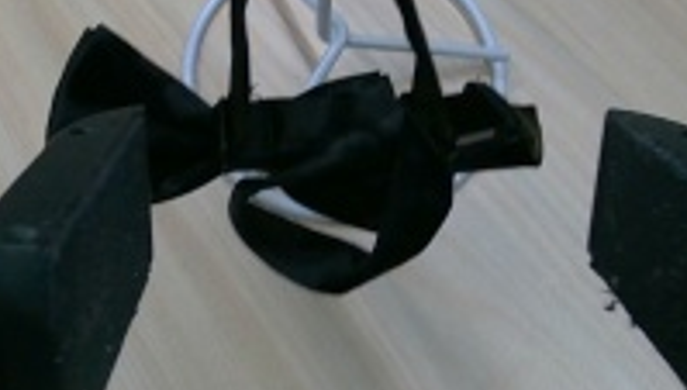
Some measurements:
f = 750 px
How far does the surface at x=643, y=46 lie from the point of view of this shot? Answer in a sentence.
The estimated depth of the surface at x=643, y=46 from the camera is 33.2cm.
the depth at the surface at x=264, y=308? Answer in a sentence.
As far as I can tell, the surface at x=264, y=308 is 28.2cm from the camera.
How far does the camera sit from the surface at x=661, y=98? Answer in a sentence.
The surface at x=661, y=98 appears at a camera distance of 32.3cm.
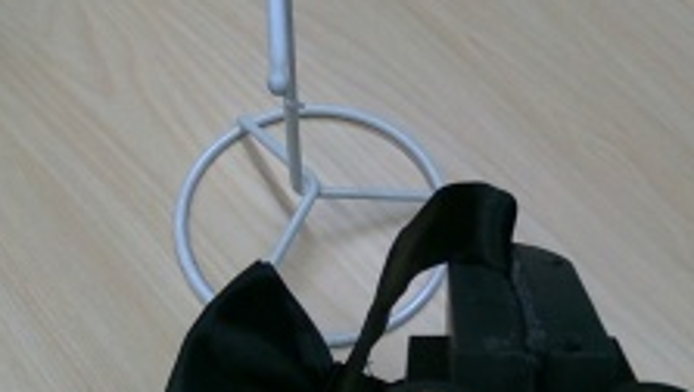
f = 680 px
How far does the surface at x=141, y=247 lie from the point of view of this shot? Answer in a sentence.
The estimated depth of the surface at x=141, y=247 from the camera is 33.6cm.
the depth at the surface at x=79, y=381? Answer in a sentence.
As far as I can tell, the surface at x=79, y=381 is 30.0cm from the camera.
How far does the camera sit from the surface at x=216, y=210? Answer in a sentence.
The surface at x=216, y=210 appears at a camera distance of 34.8cm.
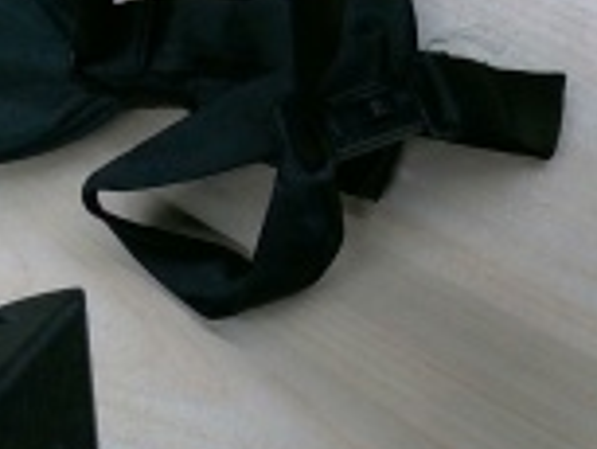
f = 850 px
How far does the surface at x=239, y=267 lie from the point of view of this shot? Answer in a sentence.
The estimated depth of the surface at x=239, y=267 from the camera is 16.4cm.
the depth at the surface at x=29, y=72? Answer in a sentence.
As far as I can tell, the surface at x=29, y=72 is 16.2cm from the camera.
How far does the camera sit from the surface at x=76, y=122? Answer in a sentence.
The surface at x=76, y=122 appears at a camera distance of 16.2cm.
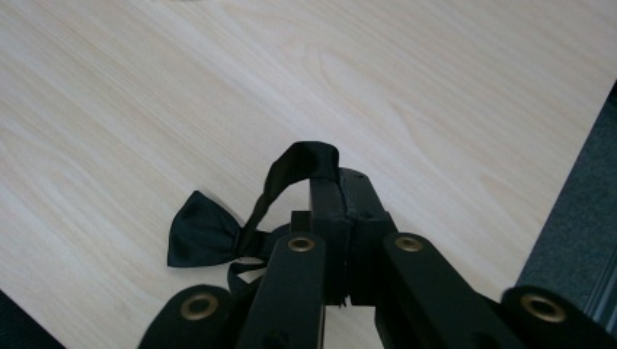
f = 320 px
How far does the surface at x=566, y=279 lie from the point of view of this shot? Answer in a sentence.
The estimated depth of the surface at x=566, y=279 from the camera is 86.1cm.
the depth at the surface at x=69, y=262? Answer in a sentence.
As far as I can tell, the surface at x=69, y=262 is 19.4cm from the camera.
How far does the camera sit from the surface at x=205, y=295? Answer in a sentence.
The surface at x=205, y=295 appears at a camera distance of 6.2cm.
